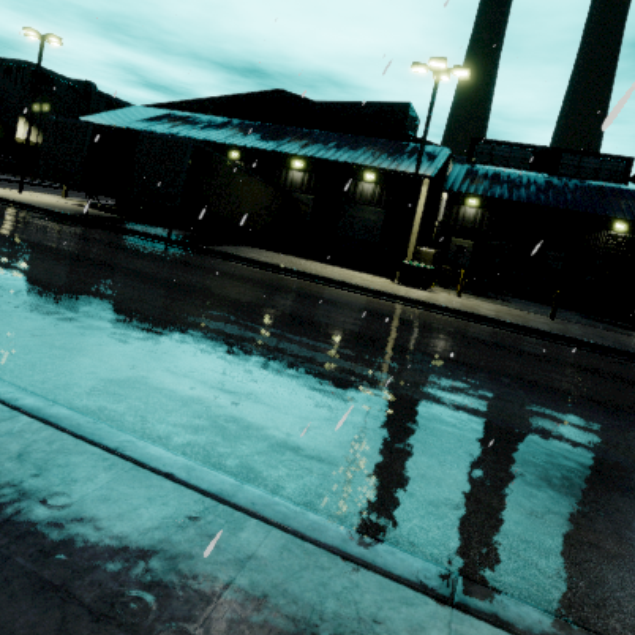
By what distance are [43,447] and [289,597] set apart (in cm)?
230

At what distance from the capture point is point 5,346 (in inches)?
260

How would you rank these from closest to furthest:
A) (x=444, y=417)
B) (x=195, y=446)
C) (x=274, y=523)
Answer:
(x=274, y=523) < (x=195, y=446) < (x=444, y=417)

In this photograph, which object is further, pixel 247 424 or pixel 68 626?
pixel 247 424

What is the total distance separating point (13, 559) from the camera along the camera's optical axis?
2.96m

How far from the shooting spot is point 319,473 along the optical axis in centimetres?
535

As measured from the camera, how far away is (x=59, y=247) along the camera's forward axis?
15208 mm

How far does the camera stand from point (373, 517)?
481 cm

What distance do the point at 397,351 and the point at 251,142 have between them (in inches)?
857

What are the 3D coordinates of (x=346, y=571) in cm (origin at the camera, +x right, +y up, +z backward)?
(18, -166, -360)

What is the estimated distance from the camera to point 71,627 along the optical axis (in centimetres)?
266

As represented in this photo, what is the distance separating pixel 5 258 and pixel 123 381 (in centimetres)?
800

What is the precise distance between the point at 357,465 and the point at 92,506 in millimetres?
2925

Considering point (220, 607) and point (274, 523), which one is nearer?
point (220, 607)

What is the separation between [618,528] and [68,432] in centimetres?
553

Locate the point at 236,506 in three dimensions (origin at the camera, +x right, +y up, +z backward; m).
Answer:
(-0.63, -1.39, -3.95)

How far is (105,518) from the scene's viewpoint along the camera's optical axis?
11.4 feet

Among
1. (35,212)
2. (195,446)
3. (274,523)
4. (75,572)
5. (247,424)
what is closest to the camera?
(75,572)

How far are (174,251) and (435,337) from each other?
11219 millimetres

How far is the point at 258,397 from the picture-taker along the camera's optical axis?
693cm

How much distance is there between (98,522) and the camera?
344cm

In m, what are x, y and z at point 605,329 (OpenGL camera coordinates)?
(12.89, -0.37, -23.97)
